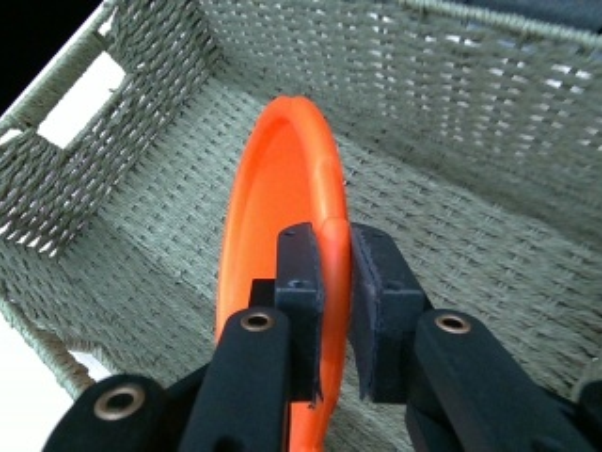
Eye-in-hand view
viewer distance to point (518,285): 258 millimetres
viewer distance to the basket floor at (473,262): 270 millimetres
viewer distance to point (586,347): 236 millimetres
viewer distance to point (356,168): 318 millimetres
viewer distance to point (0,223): 302 millimetres
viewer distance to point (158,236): 342 millimetres
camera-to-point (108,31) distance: 300 millimetres
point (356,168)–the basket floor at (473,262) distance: 109 millimetres
